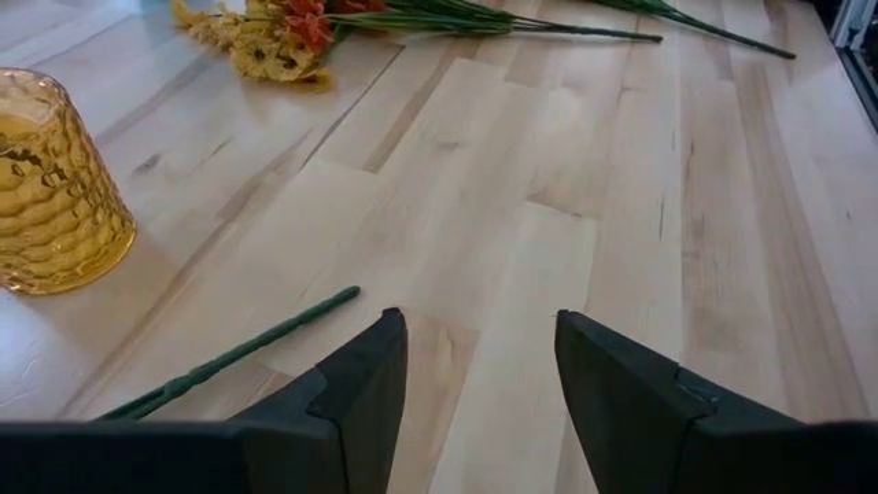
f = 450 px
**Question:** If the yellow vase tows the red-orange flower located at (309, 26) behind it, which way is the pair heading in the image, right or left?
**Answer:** Left.

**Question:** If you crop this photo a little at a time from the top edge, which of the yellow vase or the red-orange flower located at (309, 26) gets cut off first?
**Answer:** The red-orange flower.

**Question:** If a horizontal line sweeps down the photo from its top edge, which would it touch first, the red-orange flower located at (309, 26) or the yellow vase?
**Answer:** The red-orange flower.

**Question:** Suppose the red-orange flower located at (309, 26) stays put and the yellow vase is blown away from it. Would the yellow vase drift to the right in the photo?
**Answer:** No.

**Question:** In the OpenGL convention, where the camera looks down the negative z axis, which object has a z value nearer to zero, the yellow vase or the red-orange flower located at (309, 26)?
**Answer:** The yellow vase.

